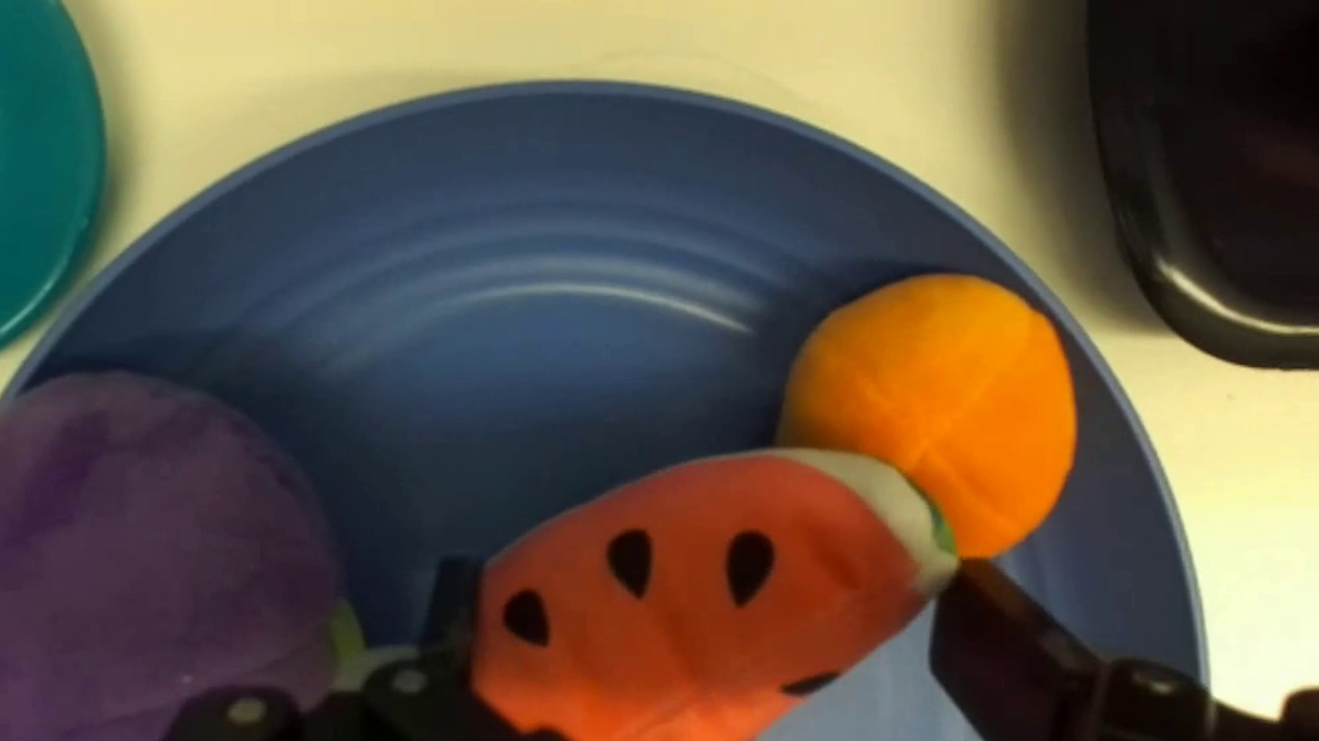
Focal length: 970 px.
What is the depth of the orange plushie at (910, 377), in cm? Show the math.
Actual size ≈ 5.3 cm
Endpoints: (820, 323), (1069, 473)
Apparent size = √((1069 - 820)² + (473 - 323)²) = 291 px
Distance from the camera = focal length · actual size / apparent size = 970 · 5.3 / 291 = 17.7 cm
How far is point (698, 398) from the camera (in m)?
0.219
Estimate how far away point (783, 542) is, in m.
0.151
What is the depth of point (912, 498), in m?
0.160
